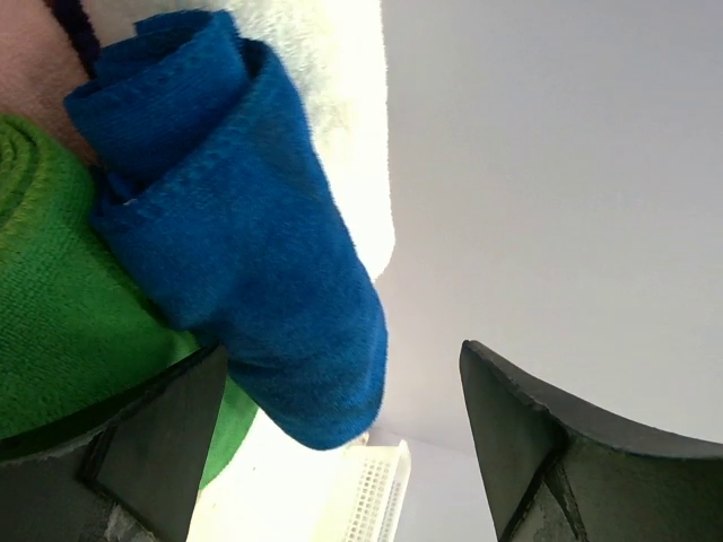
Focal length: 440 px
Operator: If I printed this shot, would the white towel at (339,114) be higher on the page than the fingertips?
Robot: yes
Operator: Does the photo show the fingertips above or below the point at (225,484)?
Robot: above
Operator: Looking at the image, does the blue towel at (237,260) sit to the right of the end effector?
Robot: no
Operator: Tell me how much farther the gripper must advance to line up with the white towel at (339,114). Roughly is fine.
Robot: 94 millimetres
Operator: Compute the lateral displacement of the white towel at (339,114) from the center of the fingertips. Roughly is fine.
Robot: left: 4 millimetres
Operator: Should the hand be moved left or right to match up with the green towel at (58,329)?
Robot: left
